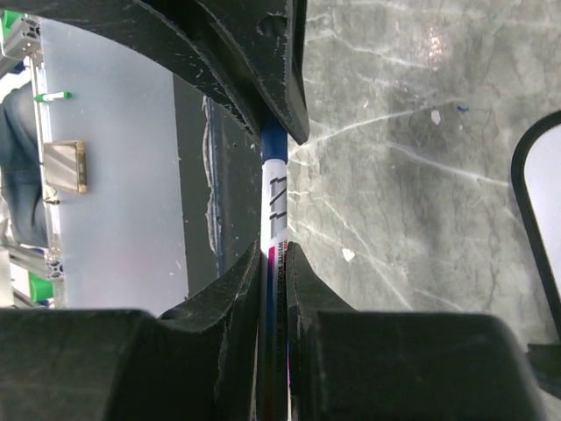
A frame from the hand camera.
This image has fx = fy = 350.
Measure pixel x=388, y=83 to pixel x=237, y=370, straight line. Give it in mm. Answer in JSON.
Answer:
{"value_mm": 195}
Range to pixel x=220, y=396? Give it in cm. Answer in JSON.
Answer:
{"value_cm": 6.5}
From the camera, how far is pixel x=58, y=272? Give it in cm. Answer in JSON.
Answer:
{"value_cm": 60.9}
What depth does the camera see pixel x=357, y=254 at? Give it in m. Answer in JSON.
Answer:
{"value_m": 0.240}
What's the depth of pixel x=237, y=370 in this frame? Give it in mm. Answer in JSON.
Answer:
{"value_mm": 78}
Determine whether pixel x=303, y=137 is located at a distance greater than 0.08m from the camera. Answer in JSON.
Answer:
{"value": true}
